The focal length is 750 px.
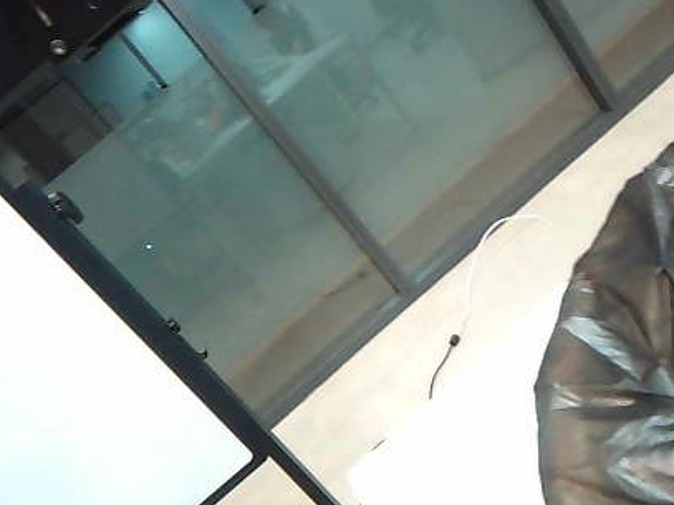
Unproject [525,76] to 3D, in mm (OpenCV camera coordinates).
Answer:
(748, -693, 3004)

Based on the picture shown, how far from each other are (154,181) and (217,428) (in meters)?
1.91

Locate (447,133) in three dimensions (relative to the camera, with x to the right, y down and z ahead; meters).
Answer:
(0.437, -0.469, 2.980)

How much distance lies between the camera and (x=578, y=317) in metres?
0.17

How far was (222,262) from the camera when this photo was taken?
289.4 cm

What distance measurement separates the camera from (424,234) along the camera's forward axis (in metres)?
3.05

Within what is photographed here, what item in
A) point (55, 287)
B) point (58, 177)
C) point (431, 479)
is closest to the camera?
point (431, 479)

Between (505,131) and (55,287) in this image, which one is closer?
(55,287)

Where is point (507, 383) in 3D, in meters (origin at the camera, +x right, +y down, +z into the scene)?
(0.151, 0.116, 0.658)

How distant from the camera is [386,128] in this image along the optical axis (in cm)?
291.9

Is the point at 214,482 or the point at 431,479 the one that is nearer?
the point at 431,479

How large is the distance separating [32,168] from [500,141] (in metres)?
1.78

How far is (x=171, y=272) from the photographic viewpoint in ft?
9.38

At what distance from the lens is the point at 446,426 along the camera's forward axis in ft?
2.19

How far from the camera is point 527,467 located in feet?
1.81

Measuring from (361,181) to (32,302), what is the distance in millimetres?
2081

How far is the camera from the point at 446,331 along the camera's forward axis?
259.2 cm

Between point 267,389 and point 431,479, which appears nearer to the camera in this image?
point 431,479

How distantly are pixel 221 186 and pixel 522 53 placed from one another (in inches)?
50.58

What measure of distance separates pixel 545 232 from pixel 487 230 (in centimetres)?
31.4

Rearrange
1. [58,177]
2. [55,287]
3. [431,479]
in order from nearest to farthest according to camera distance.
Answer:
[431,479] < [55,287] < [58,177]

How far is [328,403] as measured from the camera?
2726mm

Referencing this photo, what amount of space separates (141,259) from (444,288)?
3.739 feet
